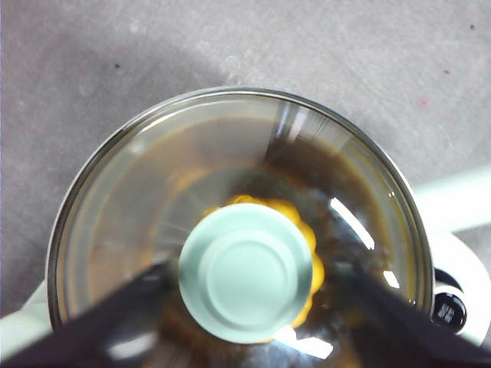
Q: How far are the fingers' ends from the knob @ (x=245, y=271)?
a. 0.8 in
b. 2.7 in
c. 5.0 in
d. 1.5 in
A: a
